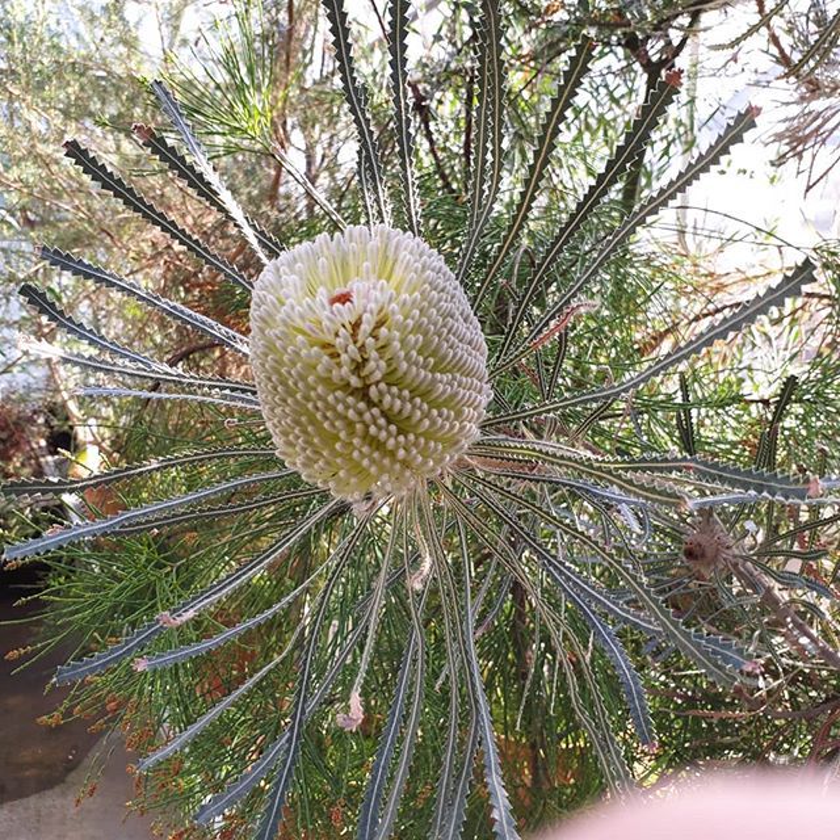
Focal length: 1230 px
dist point 420,460 to the long leaf radiating outward at 650,469? In the real scene, point 420,460 and the long leaf radiating outward at 650,469 are separated by 8.2 cm, point to point.
If I'm looking through this camera, how far away is point 305,428? Point 305,428 has a depth from the camera of 43.8 cm.
Can you tell how far the long leaf radiating outward at 650,469 is from the camera? From where the picture was taken, the long leaf radiating outward at 650,469 is about 43.6 cm away.
